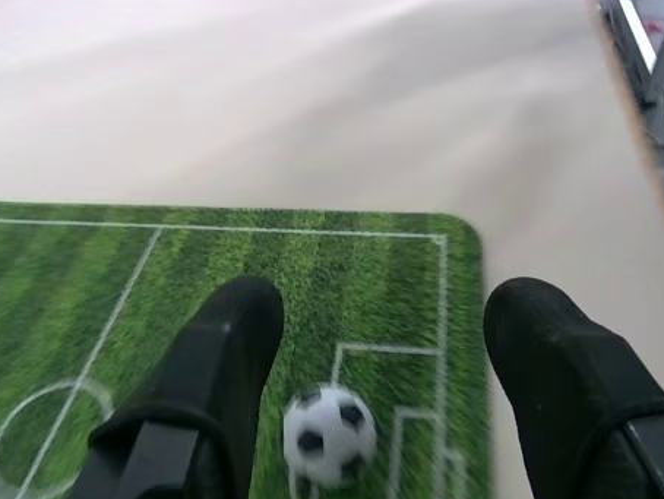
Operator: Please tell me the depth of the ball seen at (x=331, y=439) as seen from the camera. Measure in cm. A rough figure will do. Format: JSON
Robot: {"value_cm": 14}
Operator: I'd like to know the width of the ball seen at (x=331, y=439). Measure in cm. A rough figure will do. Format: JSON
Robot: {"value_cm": 2}
